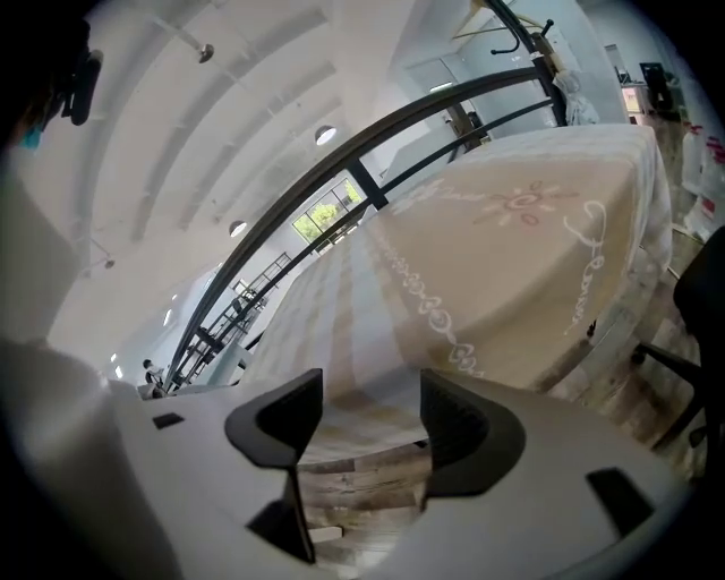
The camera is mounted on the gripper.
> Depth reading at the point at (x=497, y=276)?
11.5 centimeters
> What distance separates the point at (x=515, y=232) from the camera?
12.8 centimeters
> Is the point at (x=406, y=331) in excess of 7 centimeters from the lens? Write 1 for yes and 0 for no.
1
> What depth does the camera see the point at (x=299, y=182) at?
53.2 centimeters
